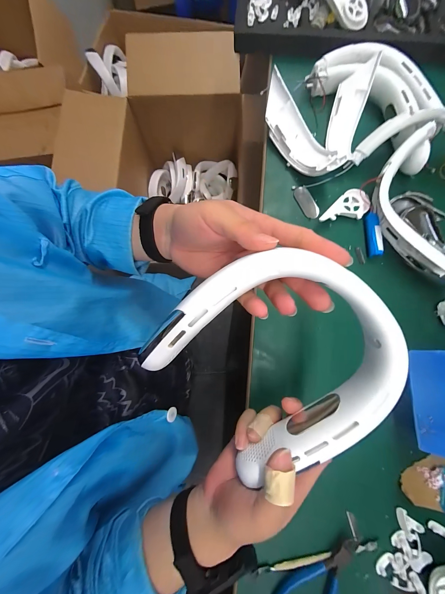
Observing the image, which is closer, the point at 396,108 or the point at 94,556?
the point at 94,556

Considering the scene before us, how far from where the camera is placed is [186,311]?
0.193 metres

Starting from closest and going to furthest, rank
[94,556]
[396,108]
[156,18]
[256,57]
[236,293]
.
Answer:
[236,293]
[94,556]
[396,108]
[256,57]
[156,18]

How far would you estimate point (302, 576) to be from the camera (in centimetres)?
27.1

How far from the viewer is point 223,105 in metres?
0.735

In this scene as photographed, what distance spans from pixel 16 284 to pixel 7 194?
0.102 meters

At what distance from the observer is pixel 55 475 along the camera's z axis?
18.2cm

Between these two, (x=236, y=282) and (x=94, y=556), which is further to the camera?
(x=94, y=556)

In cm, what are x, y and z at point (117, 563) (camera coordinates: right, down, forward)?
(-11.1, 28.1, 24.6)

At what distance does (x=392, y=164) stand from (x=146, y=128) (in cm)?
81.7

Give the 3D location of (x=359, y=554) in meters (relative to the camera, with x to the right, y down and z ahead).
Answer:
(0.165, 0.312, 0.282)

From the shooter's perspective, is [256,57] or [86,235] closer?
[86,235]

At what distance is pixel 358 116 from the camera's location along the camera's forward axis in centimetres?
37.8

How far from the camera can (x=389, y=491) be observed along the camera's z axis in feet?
0.985

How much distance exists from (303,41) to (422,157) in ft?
0.927

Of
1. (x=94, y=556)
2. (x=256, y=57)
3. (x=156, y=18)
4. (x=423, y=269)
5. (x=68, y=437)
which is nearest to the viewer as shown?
(x=68, y=437)

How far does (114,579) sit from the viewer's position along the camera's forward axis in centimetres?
23.5

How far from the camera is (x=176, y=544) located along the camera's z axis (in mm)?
233

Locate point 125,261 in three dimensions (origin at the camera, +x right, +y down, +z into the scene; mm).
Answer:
(-121, -44, 291)

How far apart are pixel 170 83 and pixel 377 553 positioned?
1.334 m

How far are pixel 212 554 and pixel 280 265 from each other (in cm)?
28.2

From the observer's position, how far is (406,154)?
320mm

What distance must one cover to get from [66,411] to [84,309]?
0.096 meters
